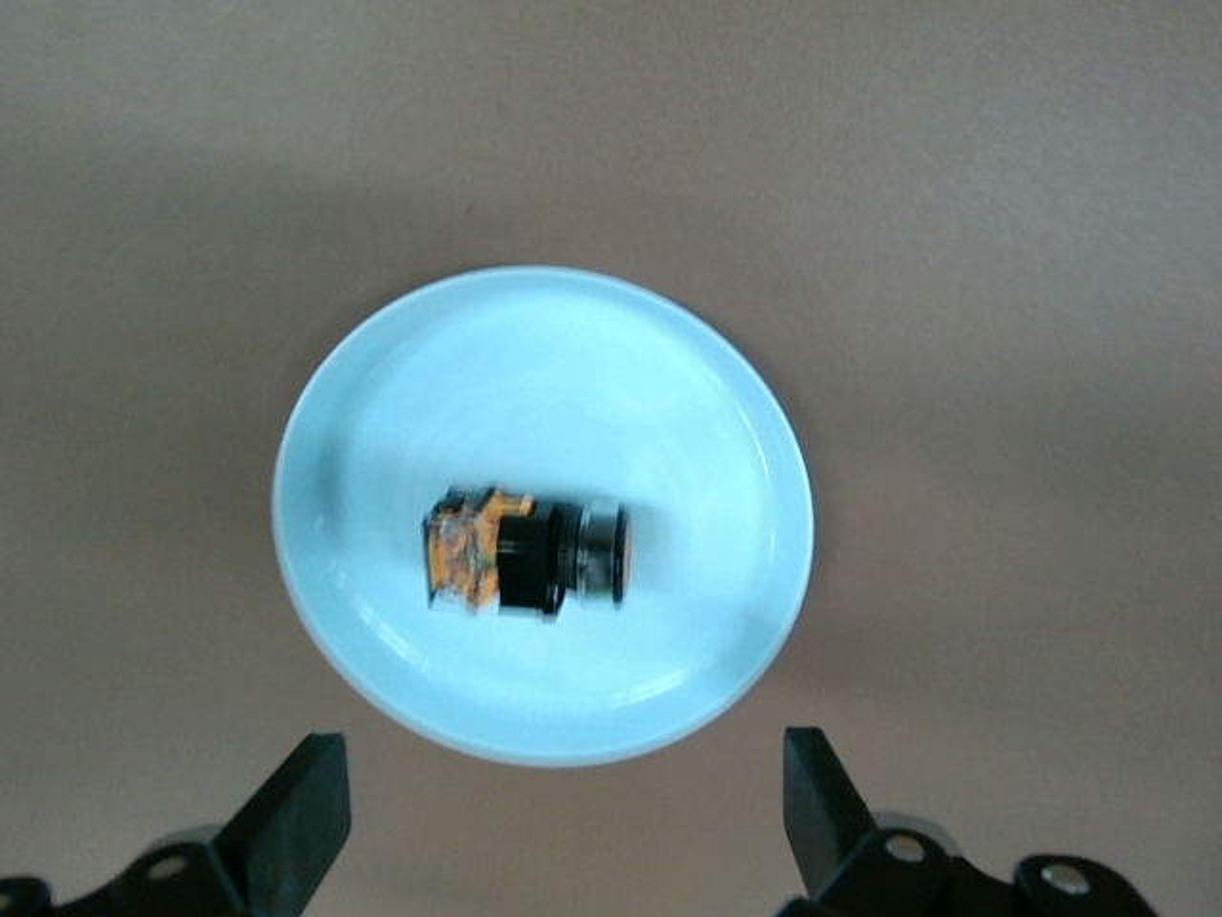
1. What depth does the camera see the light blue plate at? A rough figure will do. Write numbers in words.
Twenty-six centimetres
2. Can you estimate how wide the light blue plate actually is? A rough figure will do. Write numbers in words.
Nineteen centimetres
